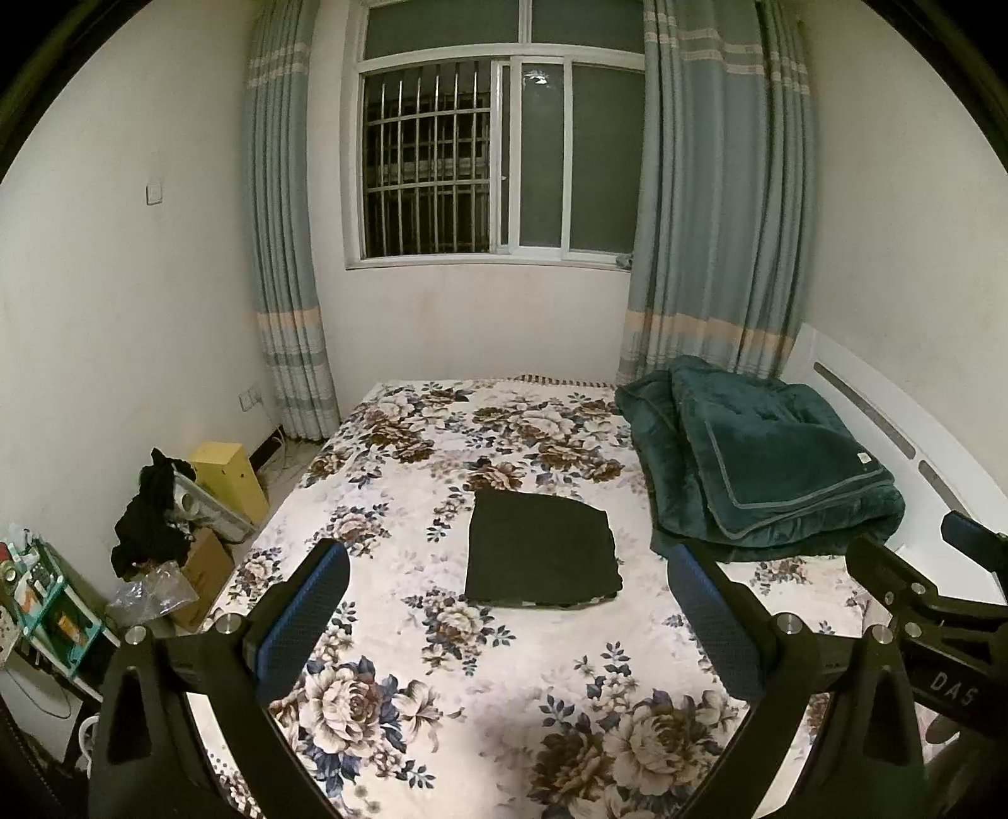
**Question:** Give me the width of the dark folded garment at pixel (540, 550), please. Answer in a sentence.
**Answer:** The dark folded garment at pixel (540, 550) has a width of 31.3 centimeters.

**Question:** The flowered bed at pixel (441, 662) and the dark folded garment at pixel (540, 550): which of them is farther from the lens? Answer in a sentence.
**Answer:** Ranking the flowered bed at pixel (441, 662) and the dark folded garment at pixel (540, 550) by depth, the farther comes out as the dark folded garment.

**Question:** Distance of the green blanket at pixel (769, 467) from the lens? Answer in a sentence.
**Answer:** The green blanket at pixel (769, 467) appears at a camera distance of 76.1 centimeters.

